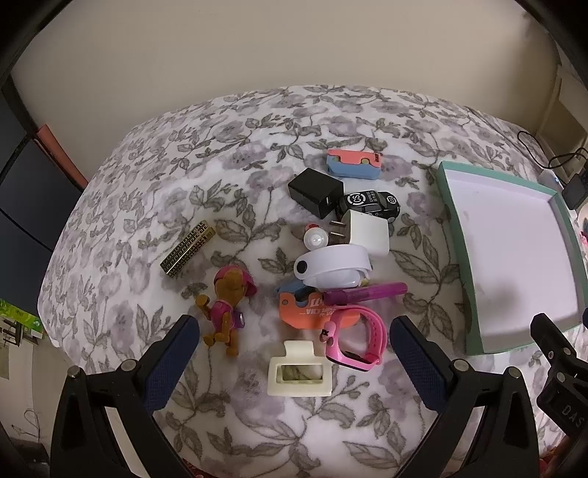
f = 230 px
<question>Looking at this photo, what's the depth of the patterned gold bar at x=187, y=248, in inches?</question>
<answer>About 9.9 in.</answer>
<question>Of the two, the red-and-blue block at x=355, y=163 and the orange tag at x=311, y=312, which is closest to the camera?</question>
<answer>It's the orange tag.</answer>
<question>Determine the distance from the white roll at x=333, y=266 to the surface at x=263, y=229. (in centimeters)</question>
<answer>Approximately 12.5 cm.</answer>
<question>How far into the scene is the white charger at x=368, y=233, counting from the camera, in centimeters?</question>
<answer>20.4 cm.</answer>
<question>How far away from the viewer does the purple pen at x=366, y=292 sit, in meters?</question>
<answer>It's 0.181 m away.</answer>
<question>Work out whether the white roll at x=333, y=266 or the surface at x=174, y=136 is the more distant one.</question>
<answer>It would be the surface at x=174, y=136.</answer>
